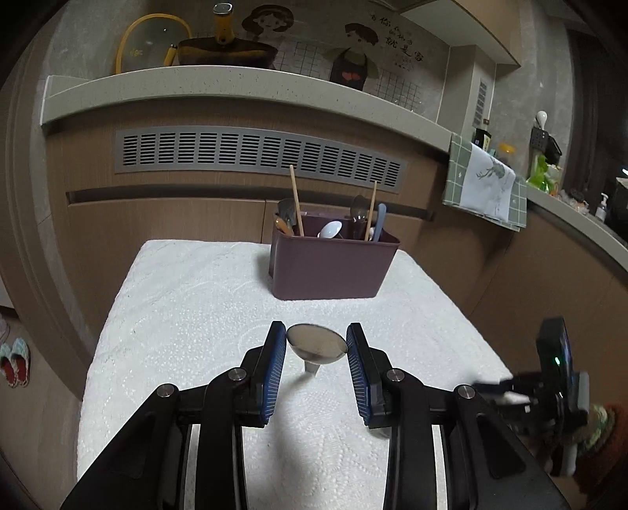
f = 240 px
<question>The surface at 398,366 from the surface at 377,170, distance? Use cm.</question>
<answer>~38.0 centimetres.</answer>
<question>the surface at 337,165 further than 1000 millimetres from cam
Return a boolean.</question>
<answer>False</answer>
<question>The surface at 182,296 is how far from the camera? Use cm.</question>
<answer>~30.0 centimetres.</answer>
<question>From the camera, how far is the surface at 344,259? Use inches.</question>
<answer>~13.1 inches.</answer>
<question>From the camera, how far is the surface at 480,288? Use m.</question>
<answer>~0.818 metres.</answer>
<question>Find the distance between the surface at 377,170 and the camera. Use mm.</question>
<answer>~465 millimetres.</answer>
